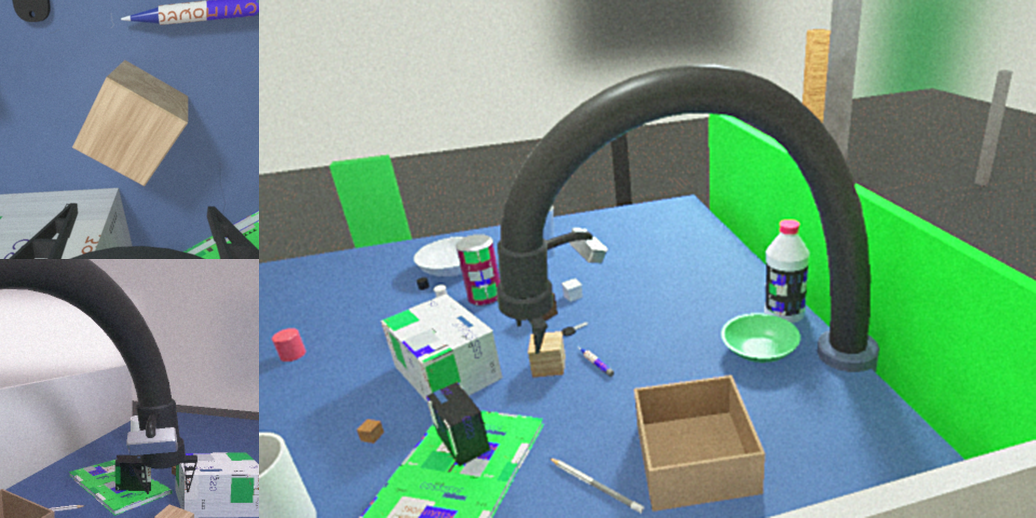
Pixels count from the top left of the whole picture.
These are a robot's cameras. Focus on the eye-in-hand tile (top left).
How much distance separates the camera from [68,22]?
0.612ft

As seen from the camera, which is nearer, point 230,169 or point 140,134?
point 140,134

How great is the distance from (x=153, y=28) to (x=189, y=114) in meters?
0.06

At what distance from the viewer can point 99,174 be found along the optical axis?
0.23 meters

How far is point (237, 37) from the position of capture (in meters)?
0.17

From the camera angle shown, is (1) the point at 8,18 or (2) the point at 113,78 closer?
(2) the point at 113,78

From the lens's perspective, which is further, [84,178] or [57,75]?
[84,178]

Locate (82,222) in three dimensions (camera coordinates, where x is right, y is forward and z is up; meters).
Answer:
(-0.033, 0.202, -0.065)

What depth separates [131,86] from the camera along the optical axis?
0.503ft

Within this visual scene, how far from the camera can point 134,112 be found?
0.15 metres

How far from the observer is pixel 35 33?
0.19 m

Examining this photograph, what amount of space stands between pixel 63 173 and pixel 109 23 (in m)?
0.12

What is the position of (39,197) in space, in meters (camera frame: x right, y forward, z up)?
(-0.075, 0.241, -0.057)

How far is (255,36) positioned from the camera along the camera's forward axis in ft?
0.55

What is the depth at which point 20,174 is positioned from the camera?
0.25 metres

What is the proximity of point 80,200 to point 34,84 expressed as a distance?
0.311ft

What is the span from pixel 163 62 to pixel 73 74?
63 millimetres

